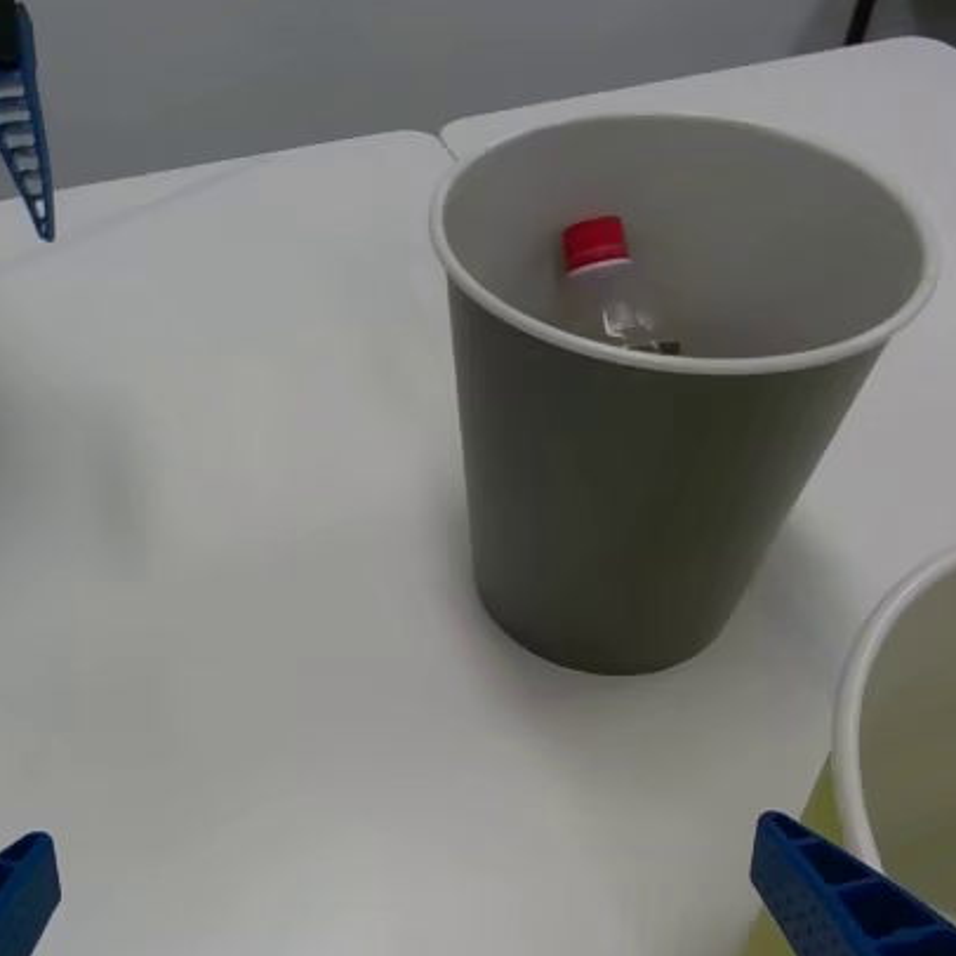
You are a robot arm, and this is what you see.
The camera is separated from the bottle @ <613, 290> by 47 centimeters.
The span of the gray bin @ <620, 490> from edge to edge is 18 centimeters.
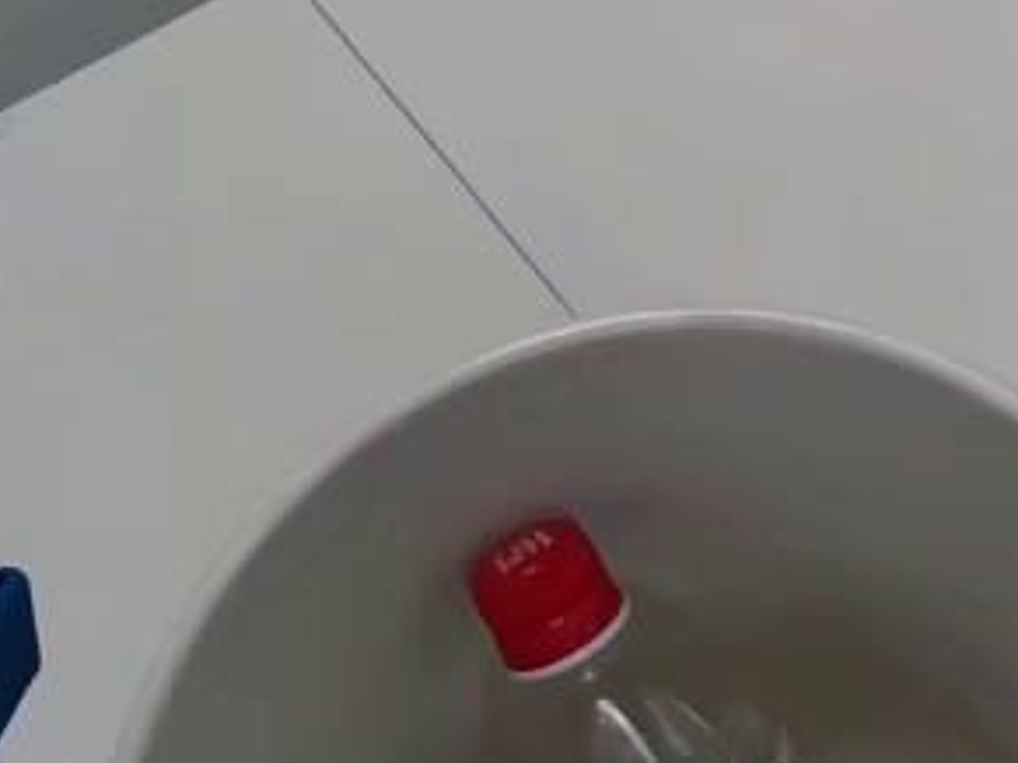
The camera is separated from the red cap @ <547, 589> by 31 centimeters.
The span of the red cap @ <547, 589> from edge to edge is 3 centimeters.
